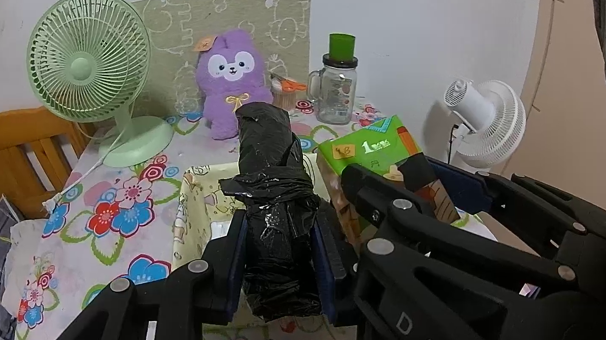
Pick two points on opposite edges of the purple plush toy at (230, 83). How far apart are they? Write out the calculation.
Actual span ≈ 12.2 cm
Endpoints: (202, 91), (263, 75)
Apparent span = √((263 - 202)² + (91 - 75)²) = 63 px
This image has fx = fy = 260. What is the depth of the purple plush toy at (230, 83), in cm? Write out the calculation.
Distance = focal length × actual span / apparent span = 260 × 12.2 / 63 = 50.3 cm
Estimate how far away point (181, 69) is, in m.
0.54
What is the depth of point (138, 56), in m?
0.33
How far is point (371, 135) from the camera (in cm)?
13.2
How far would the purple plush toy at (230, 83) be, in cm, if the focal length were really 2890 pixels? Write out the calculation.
Distance = focal length × actual span / apparent span = 2890 × 12.2 / 63 = 559.7 cm
